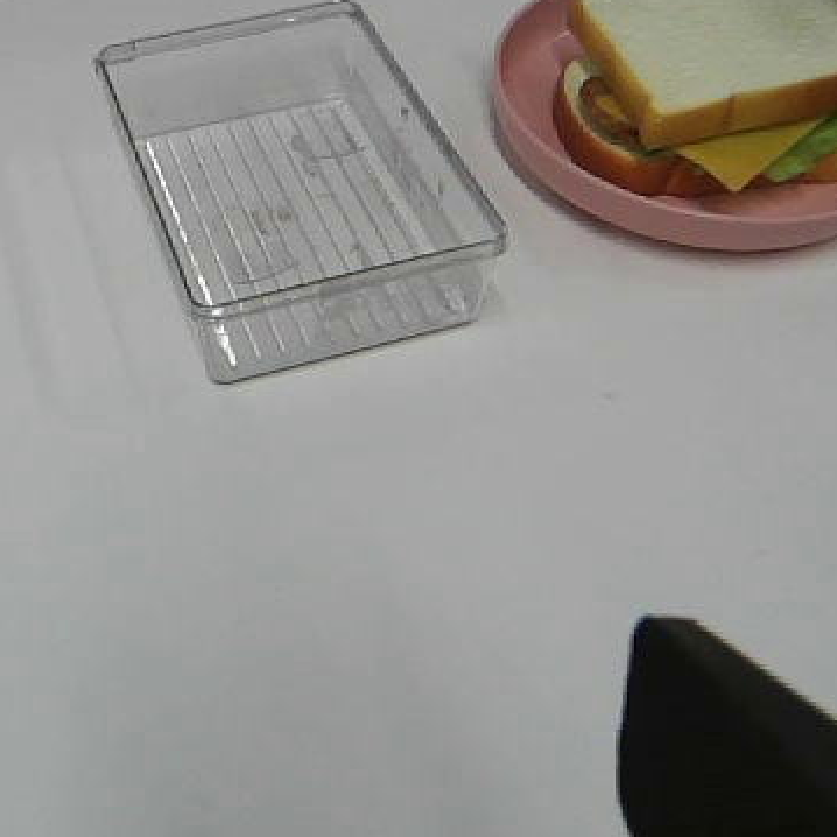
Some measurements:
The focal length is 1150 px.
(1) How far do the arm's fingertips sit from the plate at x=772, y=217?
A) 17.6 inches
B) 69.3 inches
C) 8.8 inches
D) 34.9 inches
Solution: A
